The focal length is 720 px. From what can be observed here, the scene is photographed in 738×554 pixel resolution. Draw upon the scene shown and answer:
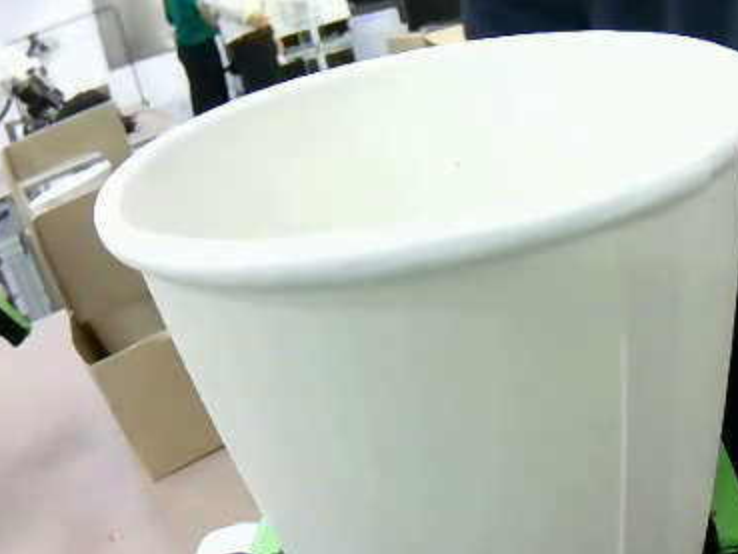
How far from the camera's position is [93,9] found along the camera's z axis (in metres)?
5.43

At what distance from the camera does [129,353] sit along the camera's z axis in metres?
0.42

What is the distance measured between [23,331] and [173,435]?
13.2cm

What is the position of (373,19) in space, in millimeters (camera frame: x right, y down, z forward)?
(-1, -1728, 4696)

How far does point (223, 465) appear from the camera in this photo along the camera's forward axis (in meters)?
0.45

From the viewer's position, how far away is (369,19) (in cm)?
470.1

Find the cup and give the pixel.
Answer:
(443, 337)

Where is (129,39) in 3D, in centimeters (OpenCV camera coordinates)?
(-199.9, -191.8, 554.8)

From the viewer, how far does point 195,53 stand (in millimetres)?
4308

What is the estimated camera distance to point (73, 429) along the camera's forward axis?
1.778 feet

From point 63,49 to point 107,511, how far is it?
590.2 centimetres

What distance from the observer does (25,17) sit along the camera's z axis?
527.0 cm

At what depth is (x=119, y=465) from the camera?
18.82 inches

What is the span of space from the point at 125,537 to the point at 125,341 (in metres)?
0.15
